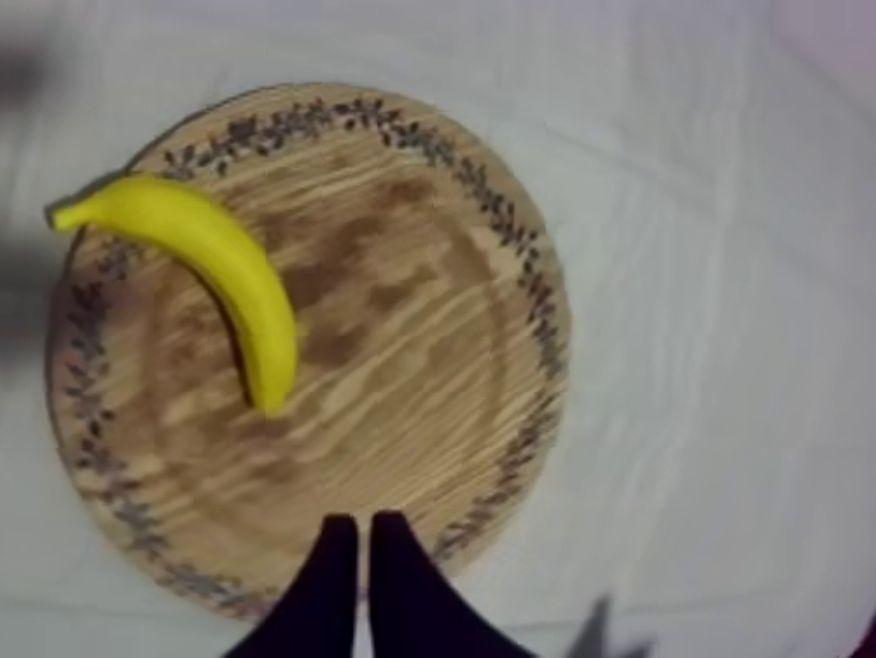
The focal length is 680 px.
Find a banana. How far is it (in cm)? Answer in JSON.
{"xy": [156, 210], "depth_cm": 31.6}
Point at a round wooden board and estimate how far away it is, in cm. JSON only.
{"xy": [389, 214], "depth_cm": 37.6}
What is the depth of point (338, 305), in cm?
37.5
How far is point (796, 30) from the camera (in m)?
0.492
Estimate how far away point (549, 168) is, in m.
0.417
